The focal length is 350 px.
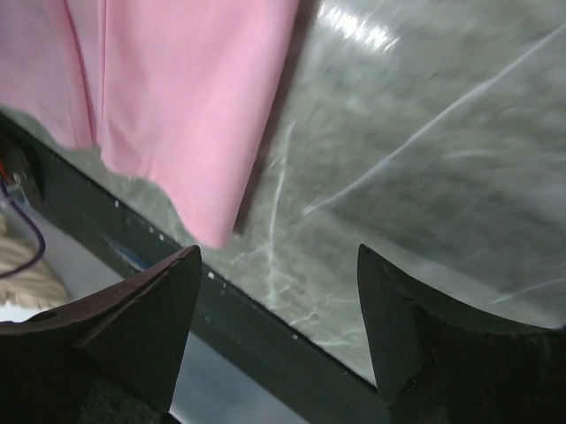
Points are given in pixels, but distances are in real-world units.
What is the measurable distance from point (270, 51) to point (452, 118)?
0.233 feet

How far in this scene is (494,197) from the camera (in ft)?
0.405

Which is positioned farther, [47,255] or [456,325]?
[47,255]

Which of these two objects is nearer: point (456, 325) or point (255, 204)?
point (456, 325)

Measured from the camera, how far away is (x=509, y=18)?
3.74 inches

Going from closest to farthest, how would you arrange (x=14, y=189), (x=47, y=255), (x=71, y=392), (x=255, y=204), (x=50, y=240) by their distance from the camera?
(x=71, y=392), (x=255, y=204), (x=14, y=189), (x=50, y=240), (x=47, y=255)

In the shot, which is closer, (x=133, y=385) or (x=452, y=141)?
(x=133, y=385)

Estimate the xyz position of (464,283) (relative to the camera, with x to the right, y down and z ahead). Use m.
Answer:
(0.076, 0.032, 0.150)

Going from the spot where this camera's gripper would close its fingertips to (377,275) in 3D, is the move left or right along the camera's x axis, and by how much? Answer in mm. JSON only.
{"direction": "right", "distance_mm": 33}

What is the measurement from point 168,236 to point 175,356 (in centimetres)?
17.2

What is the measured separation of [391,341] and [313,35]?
0.107 m

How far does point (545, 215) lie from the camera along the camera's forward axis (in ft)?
0.386

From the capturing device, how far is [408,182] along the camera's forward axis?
0.455 feet

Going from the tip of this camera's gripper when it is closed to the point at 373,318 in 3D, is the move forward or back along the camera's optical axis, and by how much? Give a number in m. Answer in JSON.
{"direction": "back", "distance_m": 0.034}

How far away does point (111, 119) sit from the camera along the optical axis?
20.0cm

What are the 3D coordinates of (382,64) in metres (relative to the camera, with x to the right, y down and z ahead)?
(0.032, -0.050, 0.120)

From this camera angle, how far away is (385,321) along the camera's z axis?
0.332ft

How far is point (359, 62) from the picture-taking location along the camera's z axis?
0.123 metres

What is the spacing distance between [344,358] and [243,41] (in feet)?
0.658

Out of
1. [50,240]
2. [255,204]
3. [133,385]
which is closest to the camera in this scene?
[133,385]

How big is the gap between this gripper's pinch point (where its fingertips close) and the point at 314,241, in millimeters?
42

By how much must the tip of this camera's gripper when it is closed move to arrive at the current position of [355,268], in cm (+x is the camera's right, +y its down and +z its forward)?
(3.9, 1.2, 3.2)

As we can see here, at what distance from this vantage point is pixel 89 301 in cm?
8.6

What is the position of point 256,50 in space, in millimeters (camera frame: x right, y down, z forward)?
(-14, -64, 138)

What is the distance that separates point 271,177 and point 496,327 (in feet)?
0.426

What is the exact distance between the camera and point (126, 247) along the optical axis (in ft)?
1.062

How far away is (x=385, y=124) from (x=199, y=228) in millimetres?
123
